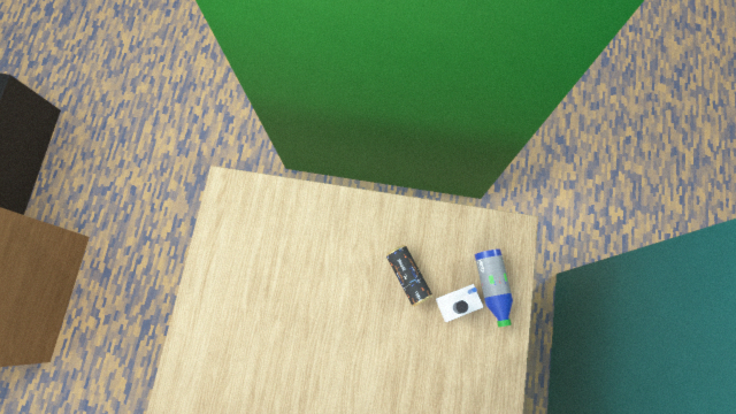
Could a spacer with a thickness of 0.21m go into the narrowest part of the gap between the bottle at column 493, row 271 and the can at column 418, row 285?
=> no
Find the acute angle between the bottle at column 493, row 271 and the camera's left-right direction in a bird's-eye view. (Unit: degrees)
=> 80 degrees
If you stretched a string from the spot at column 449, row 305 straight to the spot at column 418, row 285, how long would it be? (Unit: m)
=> 0.09m
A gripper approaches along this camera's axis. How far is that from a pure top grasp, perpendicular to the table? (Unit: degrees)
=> 14 degrees
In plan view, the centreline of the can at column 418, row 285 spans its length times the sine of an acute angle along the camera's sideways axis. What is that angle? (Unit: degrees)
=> 25 degrees
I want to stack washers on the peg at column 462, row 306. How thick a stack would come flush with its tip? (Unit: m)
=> 0.05m
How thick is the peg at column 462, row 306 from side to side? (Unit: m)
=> 0.03m
